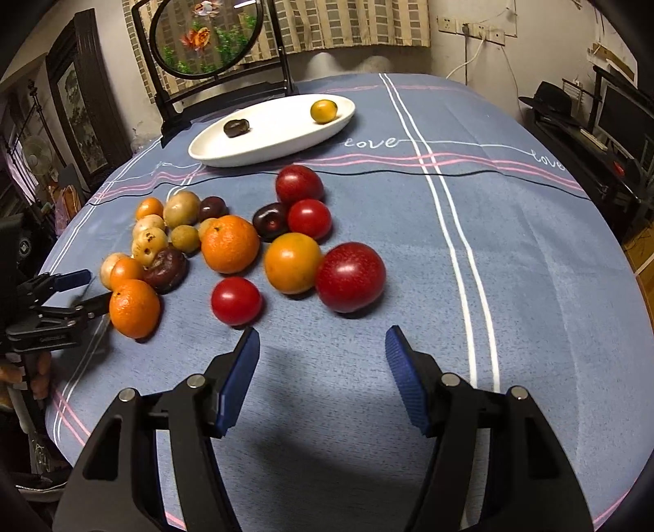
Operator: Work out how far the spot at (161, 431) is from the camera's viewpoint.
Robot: 108 mm or so.
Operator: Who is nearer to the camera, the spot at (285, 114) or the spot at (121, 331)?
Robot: The spot at (121, 331) is closer.
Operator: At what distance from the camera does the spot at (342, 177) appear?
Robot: Approximately 236 mm.
